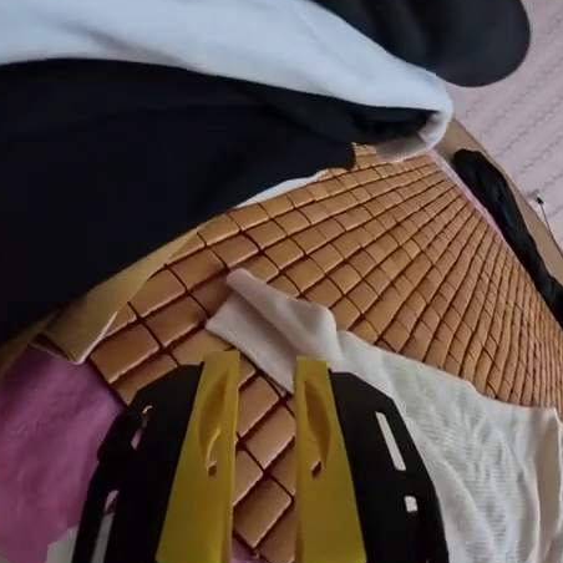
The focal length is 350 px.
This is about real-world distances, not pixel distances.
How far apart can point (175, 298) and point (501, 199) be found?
1.168 metres

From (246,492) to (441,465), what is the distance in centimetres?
22.2

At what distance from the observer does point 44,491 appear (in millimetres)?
164

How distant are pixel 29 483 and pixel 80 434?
49 millimetres

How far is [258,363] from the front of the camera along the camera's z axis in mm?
280

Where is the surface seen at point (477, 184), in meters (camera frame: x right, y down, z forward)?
(0.636, -0.337, 1.046)

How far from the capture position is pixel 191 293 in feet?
0.964

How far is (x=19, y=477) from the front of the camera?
16.0cm

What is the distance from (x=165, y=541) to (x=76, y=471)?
0.595ft

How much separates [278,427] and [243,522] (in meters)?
0.080

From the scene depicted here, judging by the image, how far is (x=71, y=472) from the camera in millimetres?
178

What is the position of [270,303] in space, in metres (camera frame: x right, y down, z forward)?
(-0.009, 0.018, 0.294)

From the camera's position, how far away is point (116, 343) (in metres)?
0.237

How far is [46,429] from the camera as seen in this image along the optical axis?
0.185 meters

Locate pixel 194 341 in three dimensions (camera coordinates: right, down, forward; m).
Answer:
(-0.069, 0.047, 0.270)

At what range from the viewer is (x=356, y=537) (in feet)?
0.187

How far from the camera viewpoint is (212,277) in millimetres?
314
